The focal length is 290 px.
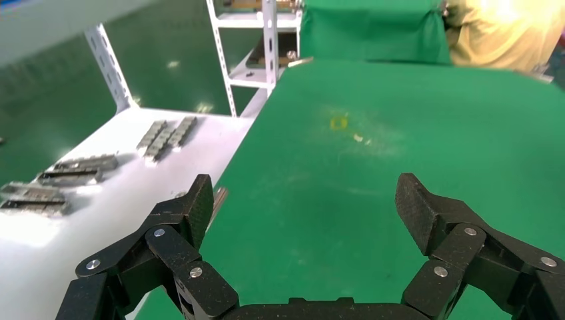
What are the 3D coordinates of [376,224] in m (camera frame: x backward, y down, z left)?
(-0.384, 0.081, -0.124)

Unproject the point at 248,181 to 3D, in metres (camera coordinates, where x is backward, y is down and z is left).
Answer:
(-0.456, 0.027, 0.054)

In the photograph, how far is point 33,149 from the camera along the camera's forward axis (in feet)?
6.74

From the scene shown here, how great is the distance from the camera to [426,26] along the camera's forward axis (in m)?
1.32

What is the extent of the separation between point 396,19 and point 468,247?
1.53m

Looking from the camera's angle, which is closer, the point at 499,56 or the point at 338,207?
the point at 338,207

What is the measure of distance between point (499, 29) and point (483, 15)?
0.09 metres

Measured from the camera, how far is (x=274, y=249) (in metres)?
0.36

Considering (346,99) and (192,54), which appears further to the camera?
(192,54)

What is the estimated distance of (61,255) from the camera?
1.737ft

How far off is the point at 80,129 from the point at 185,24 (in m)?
2.19

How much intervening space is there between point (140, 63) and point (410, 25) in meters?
2.76

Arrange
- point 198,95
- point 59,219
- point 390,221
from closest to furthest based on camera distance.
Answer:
1. point 390,221
2. point 59,219
3. point 198,95

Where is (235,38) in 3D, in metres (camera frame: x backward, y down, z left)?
(-3.194, -1.384, 0.527)

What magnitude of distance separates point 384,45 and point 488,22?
0.44 metres

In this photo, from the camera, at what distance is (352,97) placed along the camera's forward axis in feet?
2.08

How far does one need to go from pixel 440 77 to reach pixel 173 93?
7.897 ft

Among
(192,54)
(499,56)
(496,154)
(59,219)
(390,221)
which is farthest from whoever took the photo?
(192,54)

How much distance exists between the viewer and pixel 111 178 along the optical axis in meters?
0.68

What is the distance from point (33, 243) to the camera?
55.2cm

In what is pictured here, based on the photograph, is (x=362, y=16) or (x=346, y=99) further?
(x=362, y=16)

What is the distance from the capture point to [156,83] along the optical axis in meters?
2.76

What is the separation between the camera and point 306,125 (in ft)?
1.85
